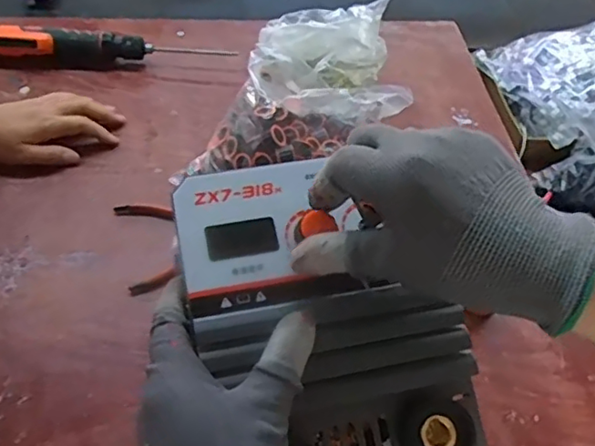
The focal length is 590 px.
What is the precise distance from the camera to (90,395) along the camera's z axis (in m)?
0.525

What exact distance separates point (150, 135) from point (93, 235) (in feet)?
0.543

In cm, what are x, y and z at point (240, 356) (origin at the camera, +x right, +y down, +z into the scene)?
(-3.0, 6.9, 30.1)

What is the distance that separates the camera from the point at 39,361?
53.7 cm

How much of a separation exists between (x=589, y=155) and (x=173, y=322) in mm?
717

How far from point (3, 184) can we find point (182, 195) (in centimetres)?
42.5

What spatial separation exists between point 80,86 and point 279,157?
333mm

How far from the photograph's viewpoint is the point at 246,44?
0.820 m

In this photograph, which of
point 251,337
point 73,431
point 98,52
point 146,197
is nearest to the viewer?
point 251,337

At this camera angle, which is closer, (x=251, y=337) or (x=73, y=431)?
(x=251, y=337)

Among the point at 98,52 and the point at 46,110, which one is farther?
the point at 98,52

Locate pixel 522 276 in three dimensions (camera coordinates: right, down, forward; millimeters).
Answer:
(97, 23, 257)

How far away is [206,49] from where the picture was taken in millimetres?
817

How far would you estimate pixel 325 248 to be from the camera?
295 millimetres

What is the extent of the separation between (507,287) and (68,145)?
1.847ft

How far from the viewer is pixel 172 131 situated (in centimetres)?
73.9

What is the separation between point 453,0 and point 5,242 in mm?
838

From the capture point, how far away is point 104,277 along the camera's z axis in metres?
0.597

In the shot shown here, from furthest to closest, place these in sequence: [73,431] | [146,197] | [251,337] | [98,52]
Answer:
[98,52]
[146,197]
[73,431]
[251,337]

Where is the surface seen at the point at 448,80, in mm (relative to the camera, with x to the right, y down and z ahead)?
(215, -203, 842)

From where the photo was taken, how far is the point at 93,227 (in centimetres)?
63.0

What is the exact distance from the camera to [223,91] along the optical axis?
780mm

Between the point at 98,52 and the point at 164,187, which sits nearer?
the point at 164,187
